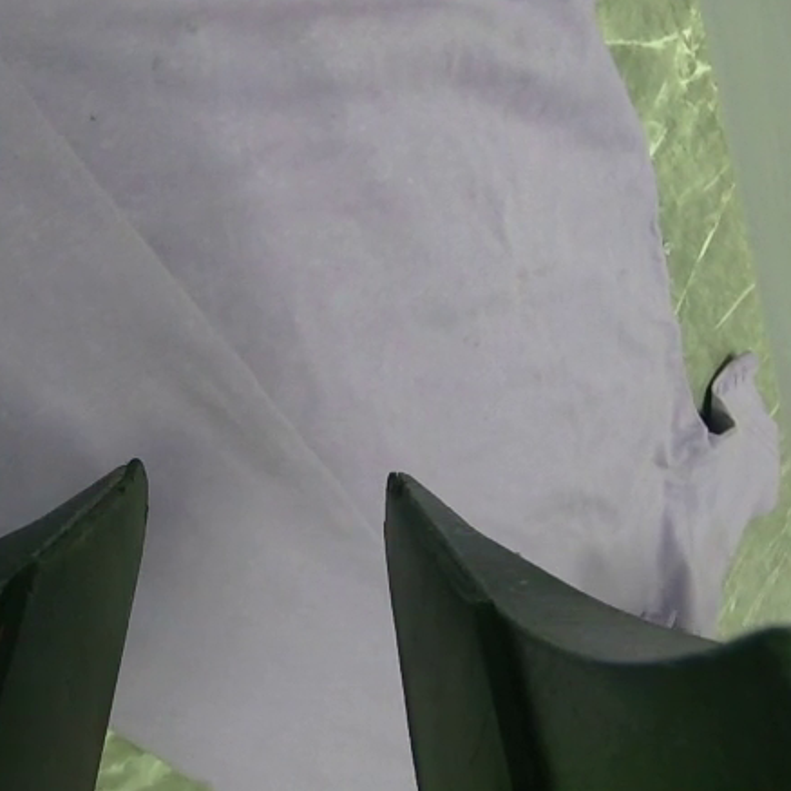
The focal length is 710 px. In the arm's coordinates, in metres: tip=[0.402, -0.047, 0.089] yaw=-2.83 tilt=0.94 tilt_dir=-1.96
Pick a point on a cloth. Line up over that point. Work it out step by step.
Cloth: at (288, 234)
Where the gripper would land: (103, 420)
Gap right in the picture ≈ 0.066 m
Gap up in the picture ≈ 0.052 m
Picture right, in the arm's axes = (cos(yaw), sin(yaw)) = (cos(-2.83), sin(-2.83)) = (-0.952, -0.307)
Picture up, in the arm's axes = (-sin(yaw), cos(yaw)) = (0.307, -0.952)
Move = gap right · picture right + gap up · picture up = 0.066 · (-0.952, -0.307) + 0.052 · (0.307, -0.952) = (-0.047, -0.070) m
Goal = tip + move = (0.402, -0.047) + (-0.047, -0.070) = (0.355, -0.117) m
Length of the move = √((-0.047)² + (-0.070)²) = 0.084 m
Lined up before moving (within 0.02 m)? 0.084 ≥ 0.02, so no
